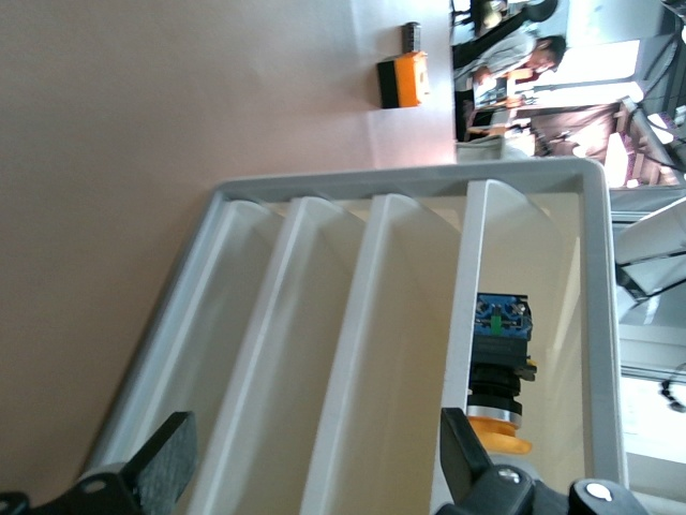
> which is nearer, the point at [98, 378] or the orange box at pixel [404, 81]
The point at [98, 378] sits closer.
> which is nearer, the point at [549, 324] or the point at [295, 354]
The point at [549, 324] sits closer.
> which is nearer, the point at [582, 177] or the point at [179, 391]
The point at [582, 177] sits closer.
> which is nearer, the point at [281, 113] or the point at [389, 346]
The point at [389, 346] sits closer.
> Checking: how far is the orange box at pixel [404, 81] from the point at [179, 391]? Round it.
That's roughly 60 cm.
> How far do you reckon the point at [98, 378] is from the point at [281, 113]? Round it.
They're about 31 cm apart.
